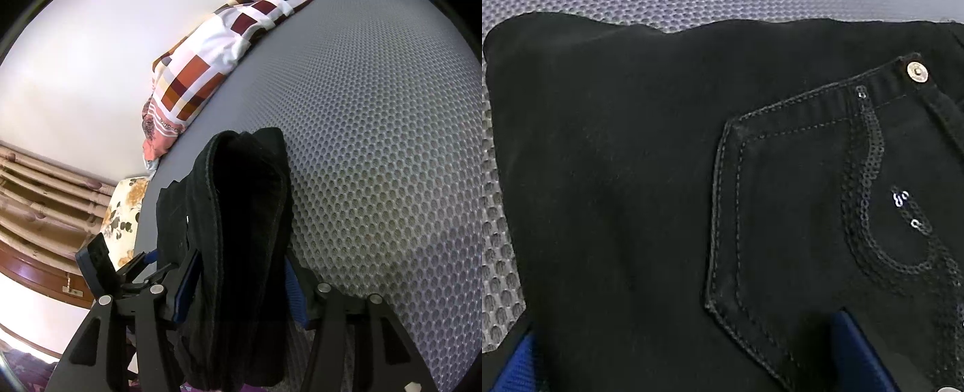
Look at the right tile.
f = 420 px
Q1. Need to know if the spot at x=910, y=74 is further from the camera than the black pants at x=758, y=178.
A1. Yes

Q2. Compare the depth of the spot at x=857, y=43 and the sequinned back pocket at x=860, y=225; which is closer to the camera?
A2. The sequinned back pocket at x=860, y=225

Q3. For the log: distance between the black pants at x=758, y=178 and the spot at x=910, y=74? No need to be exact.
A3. 8 centimeters

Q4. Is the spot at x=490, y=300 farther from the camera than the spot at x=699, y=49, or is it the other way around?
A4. The spot at x=699, y=49

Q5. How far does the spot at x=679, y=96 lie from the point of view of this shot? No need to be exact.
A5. 14 centimeters

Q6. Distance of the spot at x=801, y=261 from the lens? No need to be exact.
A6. 12 centimeters

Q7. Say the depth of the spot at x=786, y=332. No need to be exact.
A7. 11 centimeters

